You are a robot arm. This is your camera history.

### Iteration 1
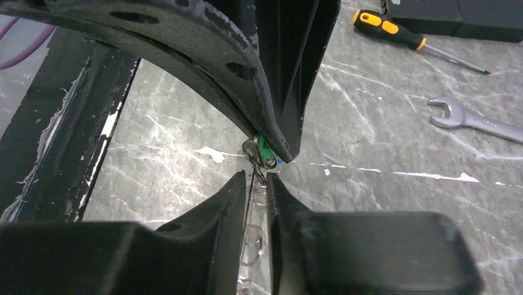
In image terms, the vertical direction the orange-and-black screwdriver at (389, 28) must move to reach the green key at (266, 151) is down.

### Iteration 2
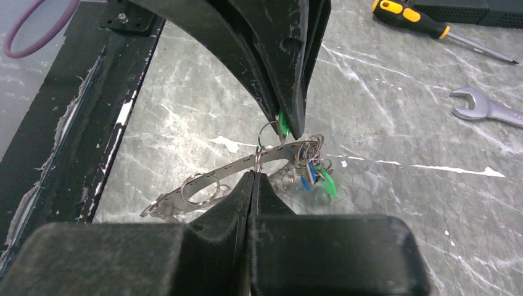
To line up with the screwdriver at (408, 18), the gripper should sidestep right.
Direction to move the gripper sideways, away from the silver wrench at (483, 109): left.
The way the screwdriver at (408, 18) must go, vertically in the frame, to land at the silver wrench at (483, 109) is down.
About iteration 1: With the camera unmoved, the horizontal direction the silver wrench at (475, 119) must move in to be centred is left.
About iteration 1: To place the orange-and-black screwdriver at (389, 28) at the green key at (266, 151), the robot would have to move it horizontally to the left in the image.
